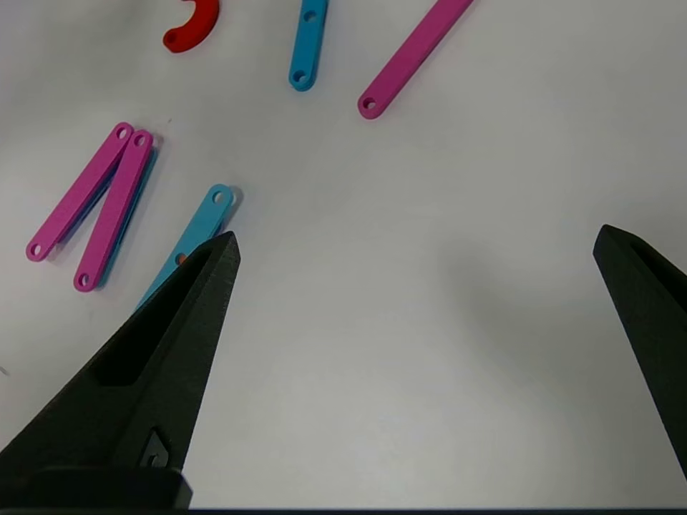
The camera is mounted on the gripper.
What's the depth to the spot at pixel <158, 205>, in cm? approximately 36.4 centimeters
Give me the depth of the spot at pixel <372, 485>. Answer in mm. approximately 262 millimeters
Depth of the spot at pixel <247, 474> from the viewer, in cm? approximately 28.9 centimeters
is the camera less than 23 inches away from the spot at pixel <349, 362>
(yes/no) yes
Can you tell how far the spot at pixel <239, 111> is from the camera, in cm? approximately 36.0 centimeters
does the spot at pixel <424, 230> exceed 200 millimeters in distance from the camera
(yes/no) yes
